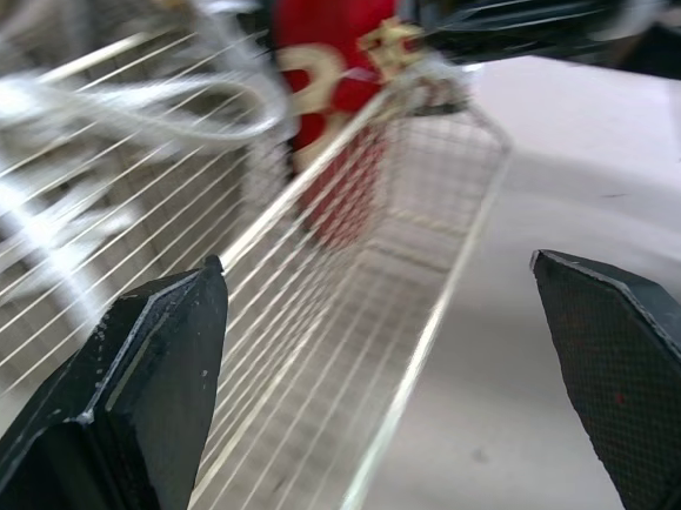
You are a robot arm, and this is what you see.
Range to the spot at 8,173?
Approximately 133 millimeters.
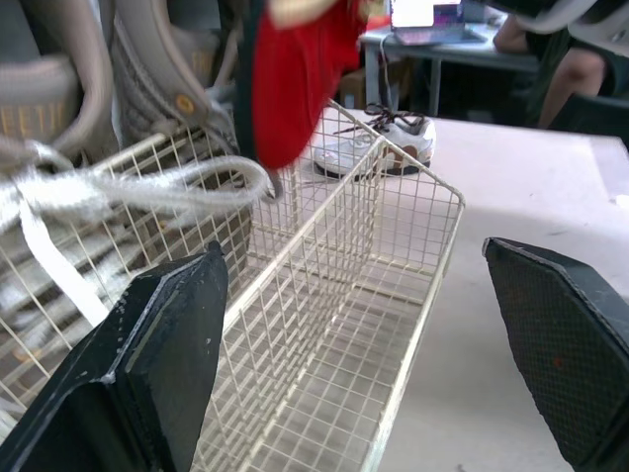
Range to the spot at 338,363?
Approximately 285 millimeters.
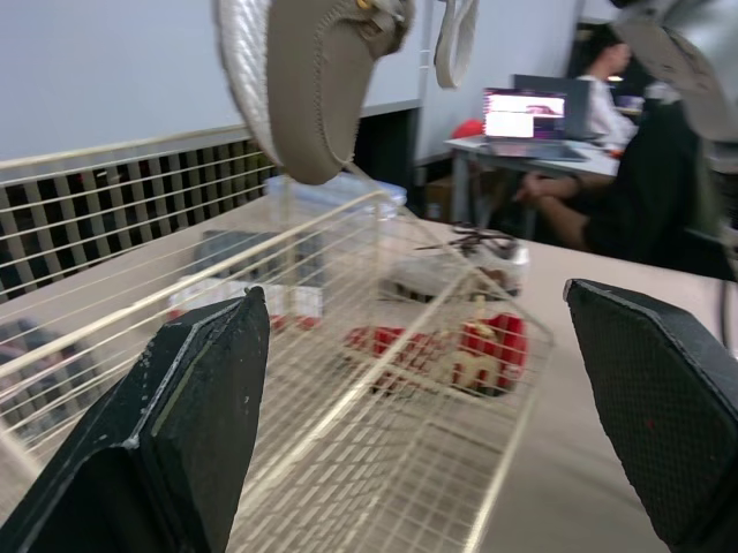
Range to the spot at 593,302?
Approximately 92 millimeters.
